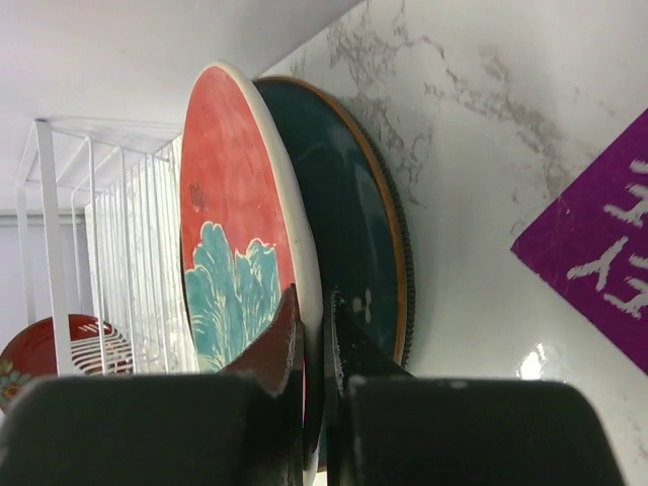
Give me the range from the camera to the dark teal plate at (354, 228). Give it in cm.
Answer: about 16.5 centimetres
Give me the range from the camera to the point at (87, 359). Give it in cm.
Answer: about 50.4 centimetres
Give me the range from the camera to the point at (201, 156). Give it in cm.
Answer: about 24.1 centimetres
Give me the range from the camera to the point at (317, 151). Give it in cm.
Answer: about 17.9 centimetres
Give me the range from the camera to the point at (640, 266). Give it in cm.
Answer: about 10.3 centimetres
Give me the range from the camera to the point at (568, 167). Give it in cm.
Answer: about 13.7 centimetres
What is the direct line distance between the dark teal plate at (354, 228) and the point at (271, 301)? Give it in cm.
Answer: about 6.3 centimetres
